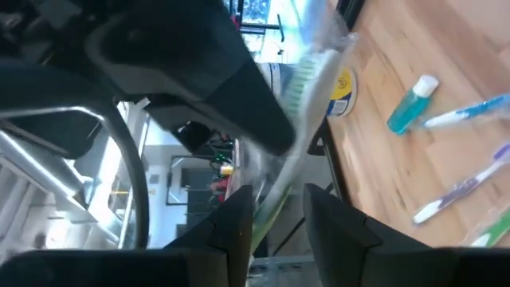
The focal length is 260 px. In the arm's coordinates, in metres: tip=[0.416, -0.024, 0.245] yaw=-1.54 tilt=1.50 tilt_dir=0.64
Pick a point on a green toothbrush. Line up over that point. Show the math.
Green toothbrush: pixel (313, 76)
Going straight down, the gripper lands at: (280, 190)
Offset right in the picture ≈ 0.031 m
Offset up in the picture ≈ 0.038 m
Picture right, in the arm's axes = (cos(yaw), sin(yaw)) = (cos(-1.54), sin(-1.54)) = (0.031, -1.000)
Picture up, in the arm's axes = (-sin(yaw), cos(yaw)) = (1.000, 0.031)
Move = offset right × picture right + offset up × picture up = 0.031 × (0.031, -1.000) + 0.038 × (1.000, 0.031) = (0.039, -0.030) m
Target = tip + move = (0.416, -0.024) + (0.039, -0.030) = (0.455, -0.054) m
Distance to move = √(0.039² + (-0.030)²) = 0.049 m
Lined up already (within 0.02 m)? 0.049 ≥ 0.02, so no
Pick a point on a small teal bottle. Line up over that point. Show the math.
Small teal bottle: pixel (410, 104)
Going straight down, the gripper lands at: (280, 190)
Offset right in the picture ≈ -0.131 m, ignoring height (the point only appears right of the landing spot because of the viewpoint)
Offset up in the picture ≈ 0.201 m
Picture right, in the arm's axes = (cos(yaw), sin(yaw)) = (cos(-1.54), sin(-1.54)) = (0.031, -1.000)
Picture up, in the arm's axes = (-sin(yaw), cos(yaw)) = (1.000, 0.031)
Move = offset right × picture right + offset up × picture up = -0.131 × (0.031, -1.000) + 0.201 × (1.000, 0.031) = (0.197, 0.137) m
Target = tip + move = (0.416, -0.024) + (0.197, 0.137) = (0.613, 0.113) m
Distance to move = √(0.197² + 0.137²) = 0.240 m
Lined up already (within 0.02 m)? 0.240 ≥ 0.02, so no
